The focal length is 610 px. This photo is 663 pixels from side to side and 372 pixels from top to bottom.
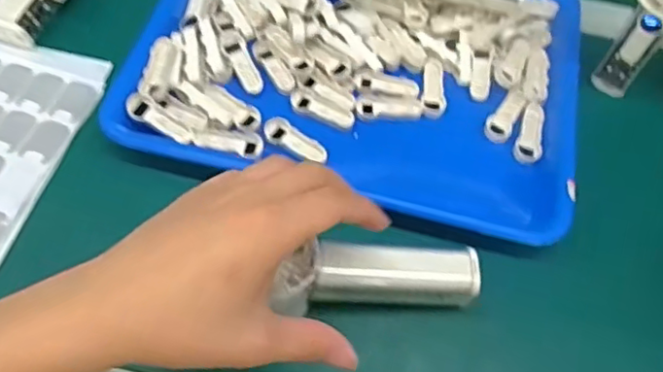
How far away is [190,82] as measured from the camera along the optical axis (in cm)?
45.5

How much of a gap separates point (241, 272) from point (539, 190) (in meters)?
0.257

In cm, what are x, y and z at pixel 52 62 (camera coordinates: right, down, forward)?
(-21.9, -9.9, 48.0)

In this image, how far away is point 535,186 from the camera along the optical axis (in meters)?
0.441

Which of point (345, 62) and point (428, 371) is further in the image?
point (345, 62)

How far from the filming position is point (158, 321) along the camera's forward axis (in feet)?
0.849

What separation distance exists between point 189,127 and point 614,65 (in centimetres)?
33.6

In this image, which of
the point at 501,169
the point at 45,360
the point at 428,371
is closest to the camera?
the point at 45,360

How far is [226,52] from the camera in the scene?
1.531 ft

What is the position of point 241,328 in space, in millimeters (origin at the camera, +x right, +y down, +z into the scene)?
(-38, 60, 272)

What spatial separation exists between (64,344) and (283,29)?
0.963 ft

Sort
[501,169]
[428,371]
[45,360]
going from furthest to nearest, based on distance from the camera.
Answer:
1. [501,169]
2. [428,371]
3. [45,360]

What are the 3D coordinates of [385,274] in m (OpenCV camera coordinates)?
(0.033, 0.052, 0.374)

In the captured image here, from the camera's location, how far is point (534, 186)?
442mm

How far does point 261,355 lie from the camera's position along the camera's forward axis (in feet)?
0.911

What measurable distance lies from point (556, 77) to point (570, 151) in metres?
0.073

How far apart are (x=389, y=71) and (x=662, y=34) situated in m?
0.201

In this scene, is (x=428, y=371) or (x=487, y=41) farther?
(x=487, y=41)

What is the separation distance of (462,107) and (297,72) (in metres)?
0.131

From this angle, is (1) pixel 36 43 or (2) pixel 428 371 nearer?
(2) pixel 428 371

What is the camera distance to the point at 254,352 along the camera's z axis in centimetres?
27.5

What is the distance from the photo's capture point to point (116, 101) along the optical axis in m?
0.439

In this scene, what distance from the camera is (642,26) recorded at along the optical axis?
41.9 cm
